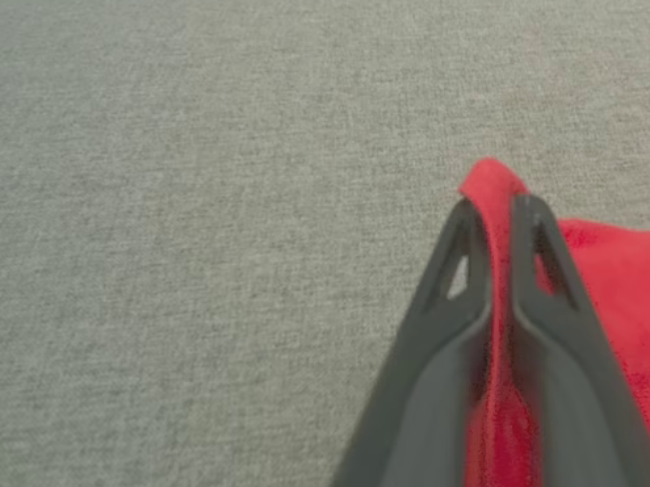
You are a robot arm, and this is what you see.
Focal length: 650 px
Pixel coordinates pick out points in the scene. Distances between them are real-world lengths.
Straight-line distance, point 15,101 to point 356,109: 12.6 cm.
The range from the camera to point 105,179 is 21.8 cm.
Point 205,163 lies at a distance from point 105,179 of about 3.0 cm.
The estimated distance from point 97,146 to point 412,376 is 18.2 cm.
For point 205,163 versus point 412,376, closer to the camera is point 412,376.
